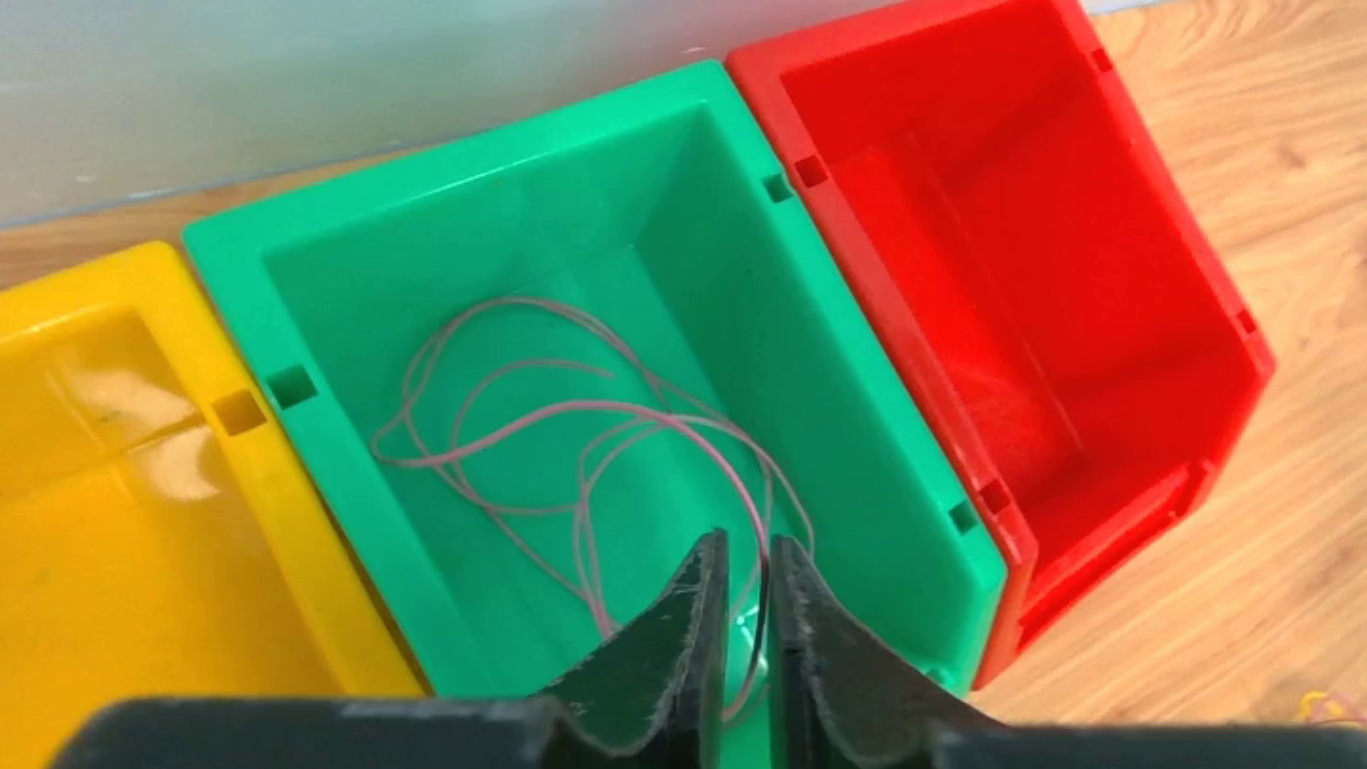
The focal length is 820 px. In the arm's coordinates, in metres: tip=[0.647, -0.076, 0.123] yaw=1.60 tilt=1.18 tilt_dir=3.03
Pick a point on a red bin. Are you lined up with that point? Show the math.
Red bin: pixel (944, 107)
Spot straight below the gripper: (642, 597)
Offset right in the image ~ 0.089 m
Offset up in the image ~ 0.164 m
Image right, in the arm's axes = (cos(yaw), sin(yaw)) = (cos(1.60), sin(1.60)) = (-0.029, 1.000)
Image up, in the arm's axes = (-sin(yaw), cos(yaw)) = (-1.000, -0.029)
Move = offset right * image right + offset up * image up = 0.089 * (-0.029, 1.000) + 0.164 * (-1.000, -0.029) = (-0.167, 0.084) m
Target = tip + move = (0.647, -0.076) + (-0.167, 0.084) = (0.480, 0.008) m
Distance to move = sqrt((-0.167)**2 + 0.084**2) = 0.187 m
Lined up (within 0.02 m)? 0.187 >= 0.02, so no
